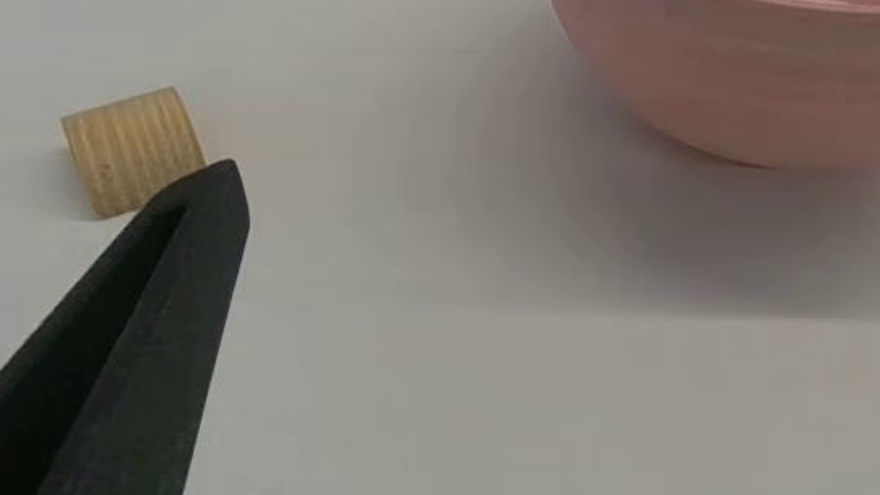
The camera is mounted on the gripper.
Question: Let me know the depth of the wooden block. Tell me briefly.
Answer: Roughly 0.263 metres.

